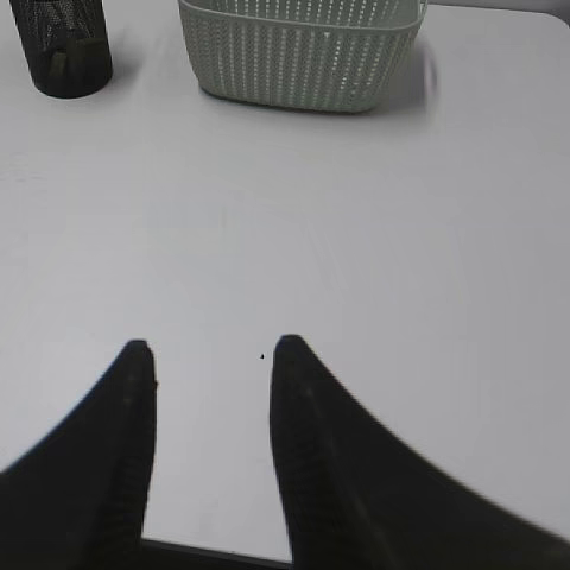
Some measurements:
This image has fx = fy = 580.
How would the gripper need to translate, in its own coordinates, for its tips to touch the pen holder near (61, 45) (centimeters)? Format: JSON Use signs: + is right and down and forward.
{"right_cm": -12.2, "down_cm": -3.6, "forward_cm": 43.0}

